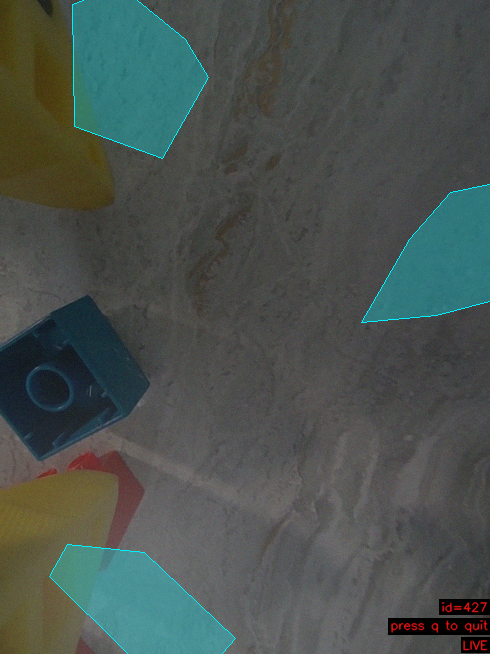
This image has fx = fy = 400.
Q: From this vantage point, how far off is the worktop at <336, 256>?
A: Roughly 0.107 metres.
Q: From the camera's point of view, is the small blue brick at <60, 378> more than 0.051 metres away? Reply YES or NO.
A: YES
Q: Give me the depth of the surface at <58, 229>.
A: The depth is 0.112 metres.
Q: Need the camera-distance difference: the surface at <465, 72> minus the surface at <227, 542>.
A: -0.050 metres, approximately.
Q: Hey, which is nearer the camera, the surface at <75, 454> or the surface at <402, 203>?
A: The surface at <402, 203> is closer.
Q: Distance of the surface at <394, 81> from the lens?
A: About 0.093 metres from the camera.
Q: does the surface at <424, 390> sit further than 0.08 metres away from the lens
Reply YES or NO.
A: YES
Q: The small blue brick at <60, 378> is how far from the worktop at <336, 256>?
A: The distance is about 0.082 metres.
